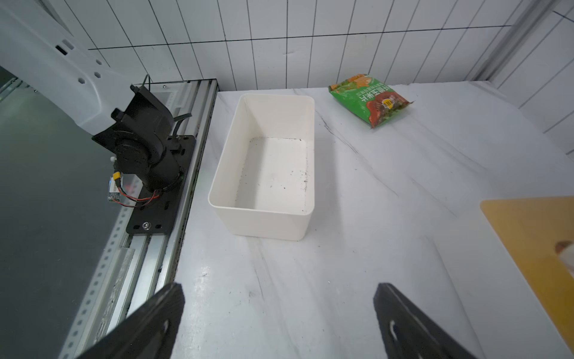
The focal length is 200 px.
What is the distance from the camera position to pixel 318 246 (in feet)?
1.005

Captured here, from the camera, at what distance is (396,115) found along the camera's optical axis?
18.40 inches

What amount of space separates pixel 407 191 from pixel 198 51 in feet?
1.792

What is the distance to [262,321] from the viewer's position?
256mm

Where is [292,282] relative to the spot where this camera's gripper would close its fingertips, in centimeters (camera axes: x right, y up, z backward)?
(1.7, -8.3, -18.4)

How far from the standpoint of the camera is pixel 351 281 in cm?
27.9

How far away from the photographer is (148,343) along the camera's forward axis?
71mm

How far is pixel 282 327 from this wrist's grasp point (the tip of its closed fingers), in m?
0.199

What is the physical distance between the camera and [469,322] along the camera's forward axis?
0.252m

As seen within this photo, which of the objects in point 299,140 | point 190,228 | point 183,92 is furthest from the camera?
point 183,92

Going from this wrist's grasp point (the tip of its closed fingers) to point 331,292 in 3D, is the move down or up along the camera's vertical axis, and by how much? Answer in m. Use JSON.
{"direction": "down", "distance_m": 0.092}

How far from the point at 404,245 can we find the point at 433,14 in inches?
19.36

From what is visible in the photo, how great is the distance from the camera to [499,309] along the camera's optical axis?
8.49 inches

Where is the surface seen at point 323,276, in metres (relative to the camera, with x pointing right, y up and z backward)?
(0.062, -0.127, -0.283)

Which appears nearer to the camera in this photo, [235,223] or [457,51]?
[235,223]

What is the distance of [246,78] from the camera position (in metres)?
0.547

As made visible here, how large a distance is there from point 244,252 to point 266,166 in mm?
159

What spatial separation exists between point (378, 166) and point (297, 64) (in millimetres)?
324

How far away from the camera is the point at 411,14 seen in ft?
1.481

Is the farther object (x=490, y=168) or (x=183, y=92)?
(x=183, y=92)

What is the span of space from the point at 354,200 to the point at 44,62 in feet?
1.336

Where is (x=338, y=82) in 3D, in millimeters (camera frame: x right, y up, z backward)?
(164, 254, -560)

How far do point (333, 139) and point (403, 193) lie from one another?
0.164m

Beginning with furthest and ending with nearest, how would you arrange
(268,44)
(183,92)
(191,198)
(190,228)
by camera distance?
(183,92), (268,44), (191,198), (190,228)

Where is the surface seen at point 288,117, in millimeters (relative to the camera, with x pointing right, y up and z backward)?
(16, 114, -393)

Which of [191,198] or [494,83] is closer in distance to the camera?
[191,198]

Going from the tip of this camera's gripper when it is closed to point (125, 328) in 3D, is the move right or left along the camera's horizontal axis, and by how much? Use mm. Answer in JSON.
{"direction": "left", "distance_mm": 51}
